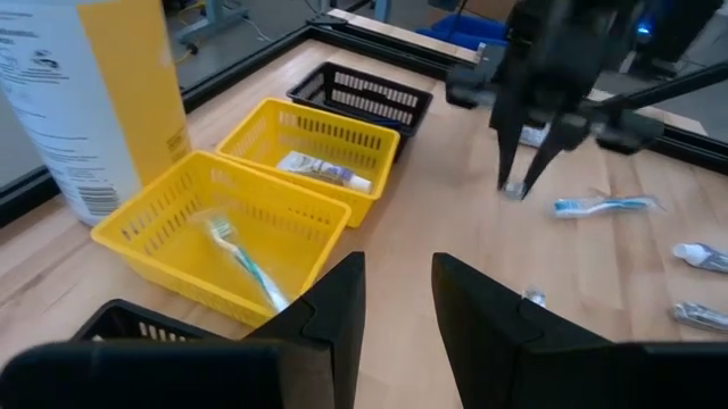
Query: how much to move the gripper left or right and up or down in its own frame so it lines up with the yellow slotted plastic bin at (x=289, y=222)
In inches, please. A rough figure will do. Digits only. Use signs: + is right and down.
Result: -3, 3
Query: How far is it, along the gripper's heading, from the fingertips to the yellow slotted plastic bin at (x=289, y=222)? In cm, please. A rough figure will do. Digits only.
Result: 21
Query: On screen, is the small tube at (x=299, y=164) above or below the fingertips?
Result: above
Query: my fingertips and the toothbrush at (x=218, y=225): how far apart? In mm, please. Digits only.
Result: 247
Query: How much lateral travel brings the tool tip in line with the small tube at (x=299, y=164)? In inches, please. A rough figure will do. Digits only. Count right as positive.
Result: -3
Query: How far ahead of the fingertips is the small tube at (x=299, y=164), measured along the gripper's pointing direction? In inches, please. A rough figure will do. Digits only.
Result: 11
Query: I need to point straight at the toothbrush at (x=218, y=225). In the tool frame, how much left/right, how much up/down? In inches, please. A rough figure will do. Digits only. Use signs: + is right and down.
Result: -5, 3
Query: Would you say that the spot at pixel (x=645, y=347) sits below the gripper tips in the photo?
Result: yes
